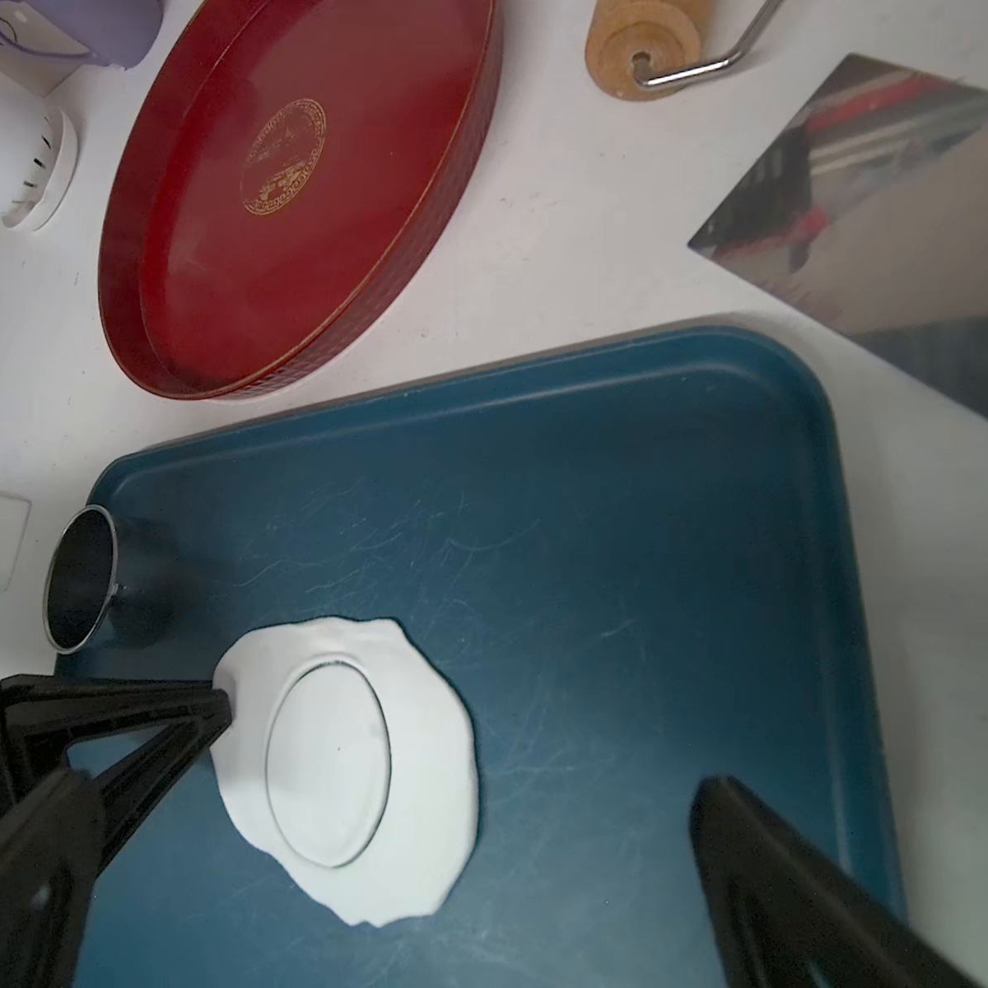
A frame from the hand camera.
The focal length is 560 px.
(1) gripper close to the blue tray seen at (589, 519): should it move right or left to back off?
Solution: Left.
(2) Pick the one farther from the gripper's fingertips: the red plate seen at (304, 146) or the wooden rolling pin?
Solution: The red plate.
(3) Which vertical direction in the image is the blue tray seen at (589, 519) from the wooden rolling pin? Answer up or down.
Solution: Down.
